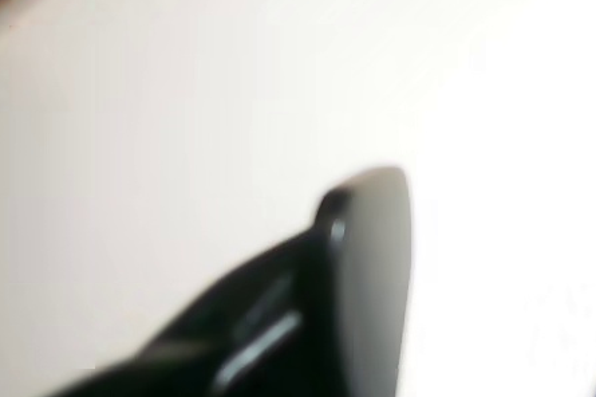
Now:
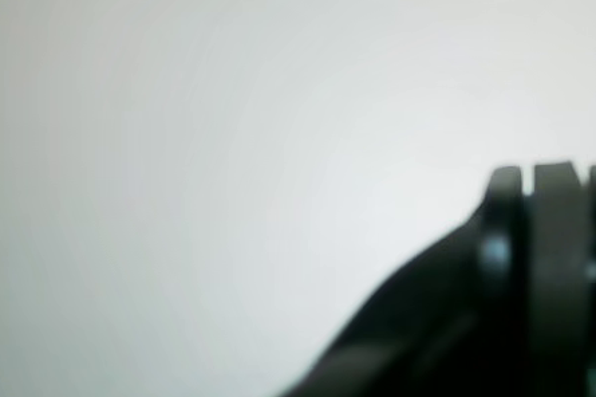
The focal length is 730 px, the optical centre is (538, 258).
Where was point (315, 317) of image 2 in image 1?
out of view
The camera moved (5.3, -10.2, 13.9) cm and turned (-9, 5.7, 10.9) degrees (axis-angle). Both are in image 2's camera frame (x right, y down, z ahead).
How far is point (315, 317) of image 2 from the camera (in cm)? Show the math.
Same point in image 1: out of view, so can't triangulate
Depth ≈ 15.9 cm
